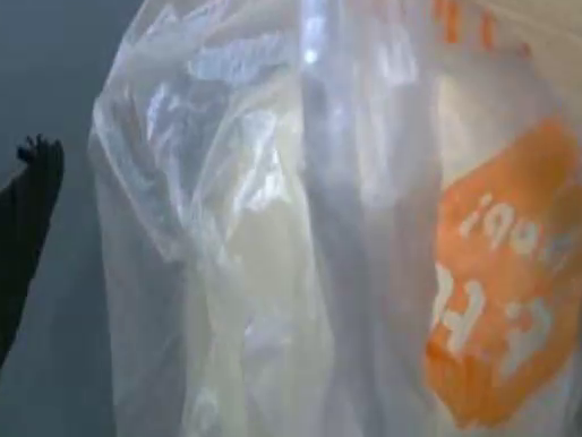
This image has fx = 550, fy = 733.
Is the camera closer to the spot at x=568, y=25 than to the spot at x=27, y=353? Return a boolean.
False
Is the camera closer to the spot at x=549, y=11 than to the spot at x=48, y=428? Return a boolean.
False
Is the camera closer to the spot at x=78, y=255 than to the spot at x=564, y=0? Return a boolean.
True
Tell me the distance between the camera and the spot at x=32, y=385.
5.8 inches or so.
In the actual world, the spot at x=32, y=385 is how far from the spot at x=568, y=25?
7.9 inches or so.
